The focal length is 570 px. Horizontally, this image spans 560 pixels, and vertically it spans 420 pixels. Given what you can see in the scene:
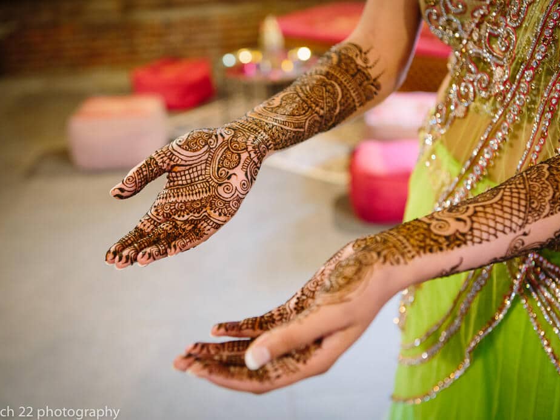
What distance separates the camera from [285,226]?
2.71 metres

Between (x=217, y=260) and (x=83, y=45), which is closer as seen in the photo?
(x=217, y=260)

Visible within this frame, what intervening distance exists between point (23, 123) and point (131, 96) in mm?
1047

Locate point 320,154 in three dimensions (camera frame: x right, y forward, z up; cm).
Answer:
(25, 355, 35)

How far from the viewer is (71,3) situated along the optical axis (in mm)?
5698

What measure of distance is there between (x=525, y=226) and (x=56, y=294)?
2.08m

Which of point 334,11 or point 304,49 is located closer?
point 304,49

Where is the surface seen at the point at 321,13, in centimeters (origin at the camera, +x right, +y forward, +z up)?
(33, 453, 156)

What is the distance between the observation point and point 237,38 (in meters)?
6.05

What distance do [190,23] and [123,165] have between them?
294 cm

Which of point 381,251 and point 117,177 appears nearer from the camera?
point 381,251

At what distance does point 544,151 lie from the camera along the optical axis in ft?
2.25

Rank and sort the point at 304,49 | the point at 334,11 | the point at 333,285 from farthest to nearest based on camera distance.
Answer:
the point at 334,11
the point at 304,49
the point at 333,285

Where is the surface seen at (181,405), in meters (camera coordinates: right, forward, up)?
(-0.30, 1.73, -0.59)

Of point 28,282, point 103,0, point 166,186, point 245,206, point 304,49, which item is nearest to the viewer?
point 166,186

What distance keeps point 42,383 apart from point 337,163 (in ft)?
6.83

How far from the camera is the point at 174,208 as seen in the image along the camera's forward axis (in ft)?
2.28

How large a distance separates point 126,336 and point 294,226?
0.97 meters

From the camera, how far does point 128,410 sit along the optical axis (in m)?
1.72

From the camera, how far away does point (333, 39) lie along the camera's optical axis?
3682 millimetres

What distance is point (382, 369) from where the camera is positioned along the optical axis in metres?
1.83

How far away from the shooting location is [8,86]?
5373 mm

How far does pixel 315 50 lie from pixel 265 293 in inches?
88.9
